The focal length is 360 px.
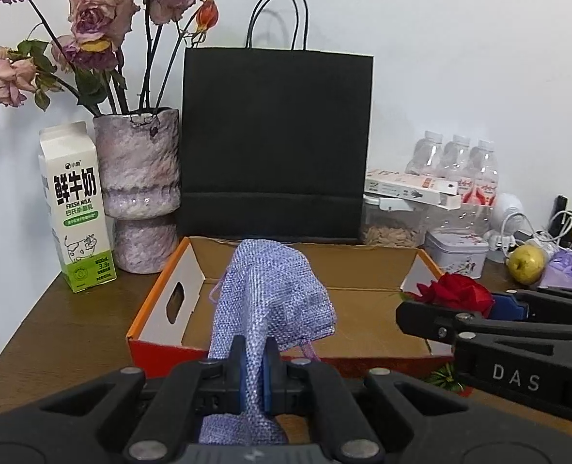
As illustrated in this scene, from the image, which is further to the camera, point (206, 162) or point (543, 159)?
point (543, 159)

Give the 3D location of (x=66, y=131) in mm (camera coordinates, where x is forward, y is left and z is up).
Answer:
(407, 291, 141)

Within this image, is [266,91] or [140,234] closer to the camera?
[266,91]

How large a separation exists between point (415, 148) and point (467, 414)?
1.993 ft

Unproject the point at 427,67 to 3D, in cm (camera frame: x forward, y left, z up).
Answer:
(55.5, -25.2, 29.1)

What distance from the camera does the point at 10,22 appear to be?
42.2cm

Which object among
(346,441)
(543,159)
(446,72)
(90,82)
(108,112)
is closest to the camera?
(346,441)

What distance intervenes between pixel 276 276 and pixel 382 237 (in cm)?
40.3

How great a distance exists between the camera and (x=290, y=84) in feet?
1.457

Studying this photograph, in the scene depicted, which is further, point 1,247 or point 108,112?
point 1,247

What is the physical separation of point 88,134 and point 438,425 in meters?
0.506

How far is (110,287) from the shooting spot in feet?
1.546

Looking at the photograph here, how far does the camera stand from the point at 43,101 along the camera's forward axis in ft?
1.153

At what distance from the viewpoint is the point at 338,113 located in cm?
45.8

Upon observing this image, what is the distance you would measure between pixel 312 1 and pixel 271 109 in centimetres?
22.7

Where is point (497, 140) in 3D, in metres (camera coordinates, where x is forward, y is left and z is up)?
(0.616, -0.423, 0.187)

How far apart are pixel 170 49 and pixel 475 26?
545mm

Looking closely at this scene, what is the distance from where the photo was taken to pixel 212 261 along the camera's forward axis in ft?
1.599

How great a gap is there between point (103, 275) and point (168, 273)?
0.164 meters

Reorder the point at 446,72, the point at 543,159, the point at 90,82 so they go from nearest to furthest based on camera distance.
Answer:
the point at 90,82 → the point at 446,72 → the point at 543,159

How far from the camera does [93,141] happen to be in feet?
1.438

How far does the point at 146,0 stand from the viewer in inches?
12.55

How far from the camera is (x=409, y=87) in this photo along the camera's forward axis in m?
0.567
